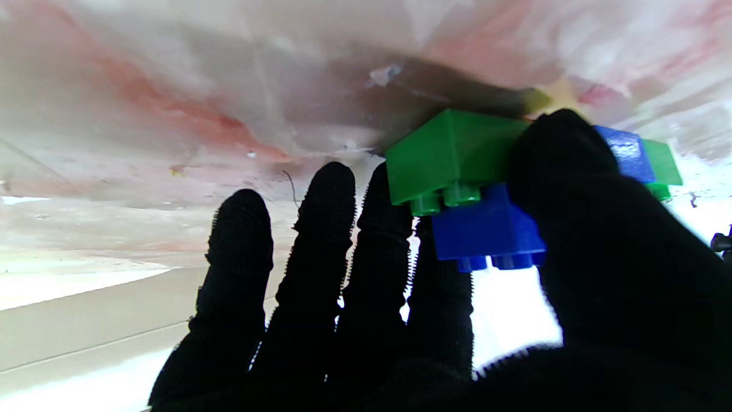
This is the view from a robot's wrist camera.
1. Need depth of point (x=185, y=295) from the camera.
374 millimeters or so.
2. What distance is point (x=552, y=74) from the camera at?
76 millimeters.
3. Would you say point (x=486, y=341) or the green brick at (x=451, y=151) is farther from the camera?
Probably point (x=486, y=341).
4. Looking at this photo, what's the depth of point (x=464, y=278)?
Maybe 109 millimeters.
